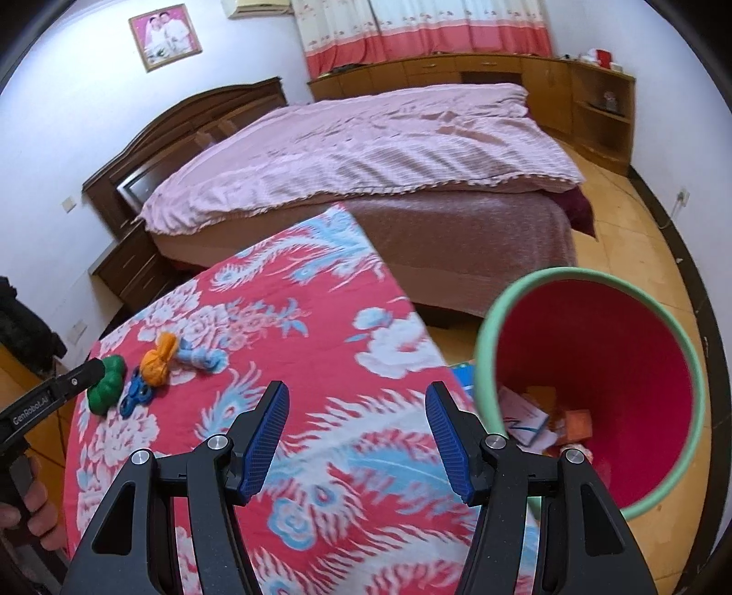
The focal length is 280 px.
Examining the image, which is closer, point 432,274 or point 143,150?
point 432,274

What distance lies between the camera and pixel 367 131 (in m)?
0.880

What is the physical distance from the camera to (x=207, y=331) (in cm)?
28.9

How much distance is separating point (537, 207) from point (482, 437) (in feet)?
1.803

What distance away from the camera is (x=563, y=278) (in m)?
0.227

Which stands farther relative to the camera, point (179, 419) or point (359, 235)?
point (359, 235)

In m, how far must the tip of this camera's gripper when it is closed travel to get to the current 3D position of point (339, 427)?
0.066

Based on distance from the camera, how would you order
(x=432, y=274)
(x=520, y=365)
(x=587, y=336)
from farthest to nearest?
(x=432, y=274), (x=520, y=365), (x=587, y=336)

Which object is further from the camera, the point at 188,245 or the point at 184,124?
the point at 184,124

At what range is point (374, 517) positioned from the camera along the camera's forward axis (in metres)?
0.134

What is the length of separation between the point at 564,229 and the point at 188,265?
63.78 inches

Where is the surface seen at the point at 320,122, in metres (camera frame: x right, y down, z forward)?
(-0.217, -1.051, 1.295)

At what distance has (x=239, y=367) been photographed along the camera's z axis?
0.240 m

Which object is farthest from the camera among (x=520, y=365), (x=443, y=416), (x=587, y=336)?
(x=520, y=365)

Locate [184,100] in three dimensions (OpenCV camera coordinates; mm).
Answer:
(-1325, -1602, 1358)

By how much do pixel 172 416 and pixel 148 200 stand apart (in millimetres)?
1726

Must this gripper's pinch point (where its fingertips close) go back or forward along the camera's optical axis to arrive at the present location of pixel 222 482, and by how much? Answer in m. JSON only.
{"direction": "back", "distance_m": 0.070}

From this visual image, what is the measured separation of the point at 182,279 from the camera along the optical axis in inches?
60.86

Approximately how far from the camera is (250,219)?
31.75 inches

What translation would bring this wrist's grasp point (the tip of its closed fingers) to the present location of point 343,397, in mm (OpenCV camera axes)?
(-13, 23, 65)

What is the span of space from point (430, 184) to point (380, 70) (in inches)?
104.35

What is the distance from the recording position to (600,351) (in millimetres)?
256

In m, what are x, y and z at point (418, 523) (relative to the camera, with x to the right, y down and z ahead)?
(0.033, 0.119, 0.125)

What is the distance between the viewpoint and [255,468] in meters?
0.072

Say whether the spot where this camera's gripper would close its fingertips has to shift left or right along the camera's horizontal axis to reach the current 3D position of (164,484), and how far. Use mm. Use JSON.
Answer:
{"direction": "left", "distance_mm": 59}

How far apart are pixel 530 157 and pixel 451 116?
43.7 centimetres

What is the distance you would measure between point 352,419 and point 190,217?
1198mm
